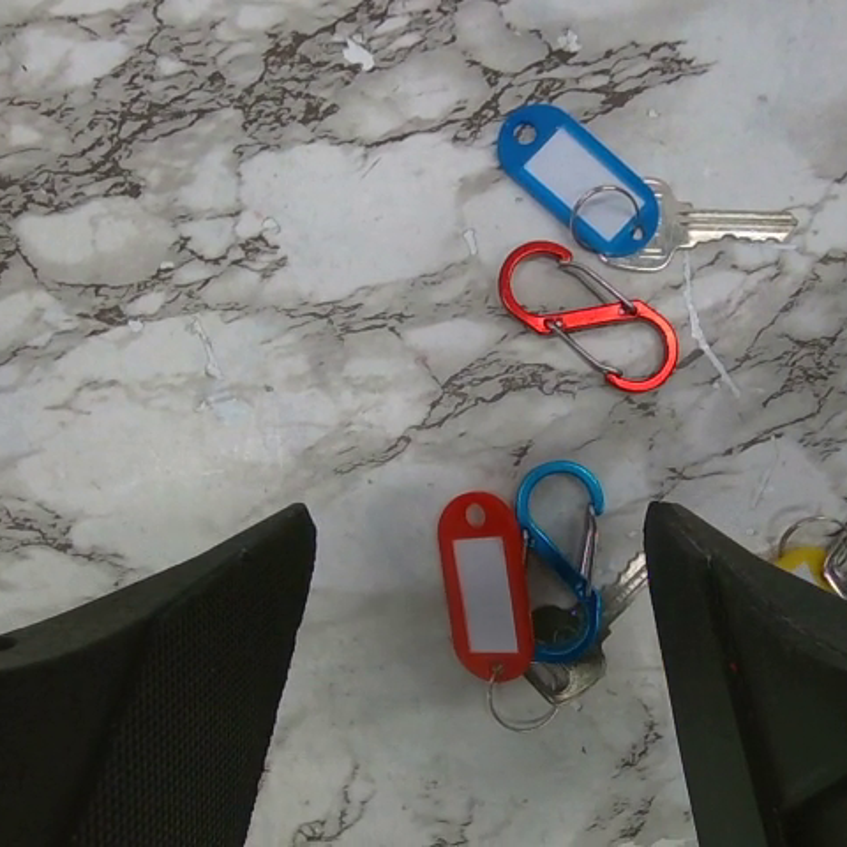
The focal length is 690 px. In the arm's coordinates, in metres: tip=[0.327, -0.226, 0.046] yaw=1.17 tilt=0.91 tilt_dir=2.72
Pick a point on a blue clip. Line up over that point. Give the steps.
Blue clip: at (563, 551)
Spot straight below the gripper: (481, 509)
Offset right in the picture ≈ 0.022 m
Offset up in the picture ≈ -0.011 m
Picture right, in the arm's axes = (cos(yaw), sin(yaw)) = (cos(1.17), sin(1.17)) = (0.390, 0.921)
Picture up, in the arm's axes = (-sin(yaw), cos(yaw)) = (-0.921, 0.390)
Move = offset right × picture right + offset up × picture up = 0.022 × (0.390, 0.921) + (-0.011) × (-0.921, 0.390) = (0.019, 0.016) m
New position = tip + move = (0.327, -0.226) + (0.019, 0.016) = (0.346, -0.210) m
Distance to move = √(0.019² + 0.016²) = 0.025 m
Lined up to begin with (within 0.02 m)? 0.025 ≥ 0.02, so no
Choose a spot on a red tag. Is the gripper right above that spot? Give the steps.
Red tag: at (484, 592)
Spot straight below the gripper: (481, 509)
Offset right in the picture ≈ 0.001 m
Offset up in the picture ≈ -0.021 m
Picture right, in the arm's axes = (cos(yaw), sin(yaw)) = (cos(1.17), sin(1.17)) = (0.390, 0.921)
Picture up, in the arm's axes = (-sin(yaw), cos(yaw)) = (-0.921, 0.390)
Move = offset right × picture right + offset up × picture up = 0.001 × (0.390, 0.921) + (-0.021) × (-0.921, 0.390) = (0.020, -0.007) m
New position = tip + move = (0.327, -0.226) + (0.020, -0.007) = (0.347, -0.233) m
Distance to move = √(0.020² + (-0.007)²) = 0.021 m
Lined up (within 0.02 m)? 0.021 ≥ 0.02, so no
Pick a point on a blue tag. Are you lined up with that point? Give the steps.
Blue tag: at (560, 163)
Spot straight below the gripper: (481, 509)
Offset right in the picture ≈ 0.021 m
Offset up in the picture ≈ 0.089 m
Picture right, in the arm's axes = (cos(yaw), sin(yaw)) = (cos(1.17), sin(1.17)) = (0.390, 0.921)
Picture up, in the arm's axes = (-sin(yaw), cos(yaw)) = (-0.921, 0.390)
Move = offset right × picture right + offset up × picture up = 0.021 × (0.390, 0.921) + 0.089 × (-0.921, 0.390) = (-0.074, 0.054) m
New position = tip + move = (0.327, -0.226) + (-0.074, 0.054) = (0.253, -0.172) m
Distance to move = √((-0.074)² + 0.054²) = 0.092 m
Lined up (within 0.02 m)? 0.092 ≥ 0.02, so no
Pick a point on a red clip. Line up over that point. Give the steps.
Red clip: at (590, 314)
Spot straight below the gripper: (481, 509)
Offset right in the picture ≈ 0.028 m
Offset up in the picture ≈ 0.049 m
Picture right, in the arm's axes = (cos(yaw), sin(yaw)) = (cos(1.17), sin(1.17)) = (0.390, 0.921)
Picture up, in the arm's axes = (-sin(yaw), cos(yaw)) = (-0.921, 0.390)
Move = offset right × picture right + offset up × picture up = 0.028 × (0.390, 0.921) + 0.049 × (-0.921, 0.390) = (-0.034, 0.045) m
New position = tip + move = (0.327, -0.226) + (-0.034, 0.045) = (0.293, -0.181) m
Distance to move = √((-0.034)² + 0.045²) = 0.056 m
Lined up to begin with (within 0.02 m)? 0.056 ≥ 0.02, so no
